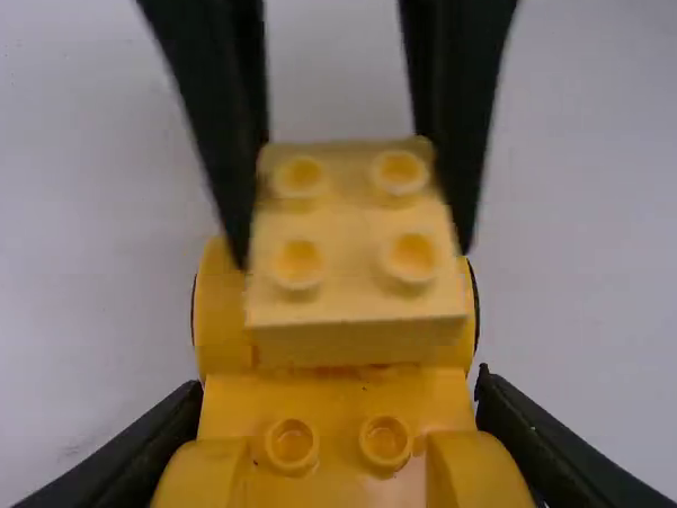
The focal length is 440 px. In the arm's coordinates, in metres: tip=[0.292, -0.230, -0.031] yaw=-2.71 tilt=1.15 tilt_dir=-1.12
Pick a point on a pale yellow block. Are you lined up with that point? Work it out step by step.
Pale yellow block: at (353, 238)
Going straight down, the gripper lands at: (342, 401)
Offset right in the picture: about 0.003 m
Offset up in the picture: about 0.011 m
Picture right, in the arm's axes = (cos(yaw), sin(yaw)) = (cos(-2.71), sin(-2.71)) = (-0.908, -0.418)
Picture up, in the arm's axes = (-sin(yaw), cos(yaw)) = (0.418, -0.908)
Move = offset right * picture right + offset up * picture up = 0.003 * (-0.908, -0.418) + 0.011 * (0.418, -0.908) = (0.002, -0.011) m
Target = tip + move = (0.292, -0.230) + (0.002, -0.011) = (0.294, -0.241) m
Length of the move = sqrt(0.002^2 + (-0.011)^2) = 0.011 m
Lined up (within 0.02 m)? 0.011 < 0.02, so yes
